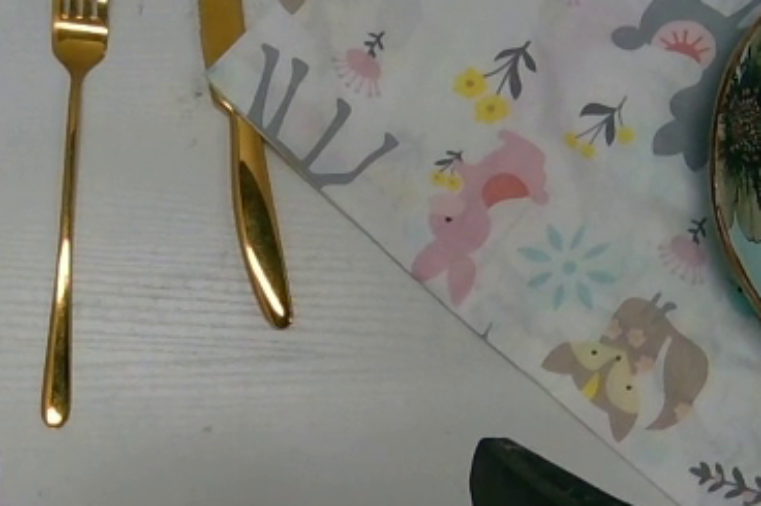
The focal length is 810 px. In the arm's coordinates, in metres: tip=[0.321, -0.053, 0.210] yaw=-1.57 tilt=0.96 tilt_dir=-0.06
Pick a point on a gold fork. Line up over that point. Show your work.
Gold fork: pixel (69, 162)
Going straight down, the gripper lands at: (214, 435)
Error right in the picture: about -0.063 m
Error up in the picture: about 0.116 m
Picture right, in the arm's axes = (cos(yaw), sin(yaw)) = (cos(-1.57), sin(-1.57)) = (0.001, -1.000)
Picture up, in the arm's axes = (-sin(yaw), cos(yaw)) = (1.000, 0.001)
Move = error right * picture right + error up * picture up = -0.063 * (0.001, -1.000) + 0.116 * (1.000, 0.001) = (0.116, 0.063) m
Goal = tip + move = (0.321, -0.053) + (0.116, 0.063) = (0.437, 0.010) m
Length of the move = sqrt(0.116^2 + 0.063^2) = 0.132 m
Already lined up (within 0.02 m)? 0.132 >= 0.02, so no
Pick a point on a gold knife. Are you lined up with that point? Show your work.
Gold knife: pixel (242, 131)
Going straight down, the gripper lands at: (214, 435)
Error right in the picture: about 0.011 m
Error up in the picture: about 0.130 m
Picture right, in the arm's axes = (cos(yaw), sin(yaw)) = (cos(-1.57), sin(-1.57)) = (0.001, -1.000)
Picture up, in the arm's axes = (-sin(yaw), cos(yaw)) = (1.000, 0.001)
Move = error right * picture right + error up * picture up = 0.011 * (0.001, -1.000) + 0.130 * (1.000, 0.001) = (0.130, -0.011) m
Goal = tip + move = (0.321, -0.053) + (0.130, -0.011) = (0.451, -0.064) m
Length of the move = sqrt(0.130^2 + (-0.011)^2) = 0.130 m
Lined up (within 0.02 m)? 0.130 >= 0.02, so no
